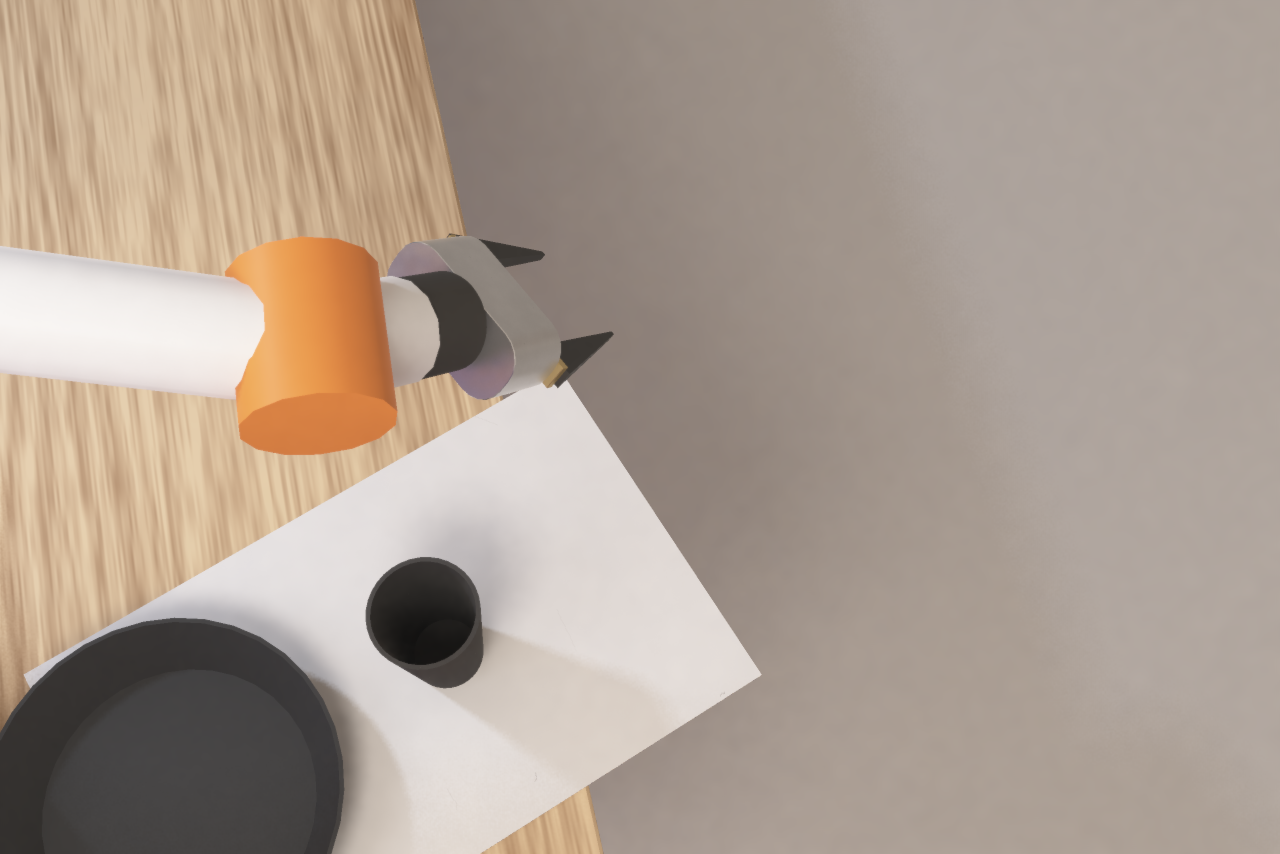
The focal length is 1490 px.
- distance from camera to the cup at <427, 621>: 104.4 cm
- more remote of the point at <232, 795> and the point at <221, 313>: the point at <232, 795>
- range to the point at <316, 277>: 75.8 cm
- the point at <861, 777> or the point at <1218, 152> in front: the point at <861, 777>
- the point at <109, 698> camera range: 103.5 cm
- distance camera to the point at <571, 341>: 94.5 cm
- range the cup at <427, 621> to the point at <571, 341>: 24.0 cm
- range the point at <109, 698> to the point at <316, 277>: 43.5 cm
